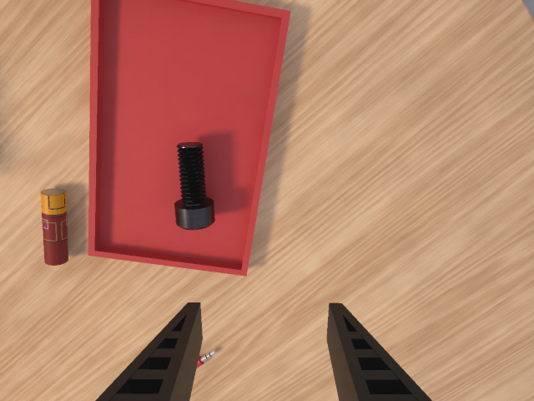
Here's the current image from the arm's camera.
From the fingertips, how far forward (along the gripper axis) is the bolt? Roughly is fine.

13 centimetres.

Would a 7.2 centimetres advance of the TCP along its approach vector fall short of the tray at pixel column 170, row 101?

Yes.

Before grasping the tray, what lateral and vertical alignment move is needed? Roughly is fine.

Left: 6 centimetres, then up: 5 centimetres.

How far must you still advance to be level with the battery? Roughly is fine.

14 centimetres.

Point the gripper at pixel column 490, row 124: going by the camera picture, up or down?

Up.

